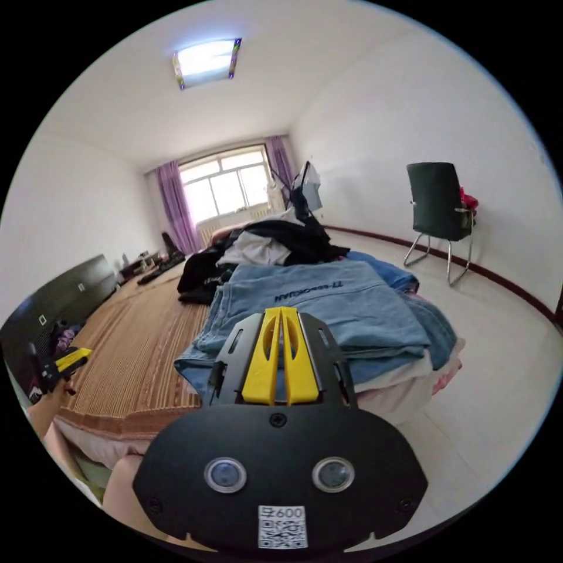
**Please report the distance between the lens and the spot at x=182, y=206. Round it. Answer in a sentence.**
It's about 10 feet away.

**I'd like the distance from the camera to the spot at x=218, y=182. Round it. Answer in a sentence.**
It's roughly 10 feet from the lens.

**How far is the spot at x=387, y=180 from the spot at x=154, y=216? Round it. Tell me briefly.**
Roughly 14 feet.

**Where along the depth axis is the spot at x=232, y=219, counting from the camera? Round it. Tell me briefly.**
Looks like 12 feet.

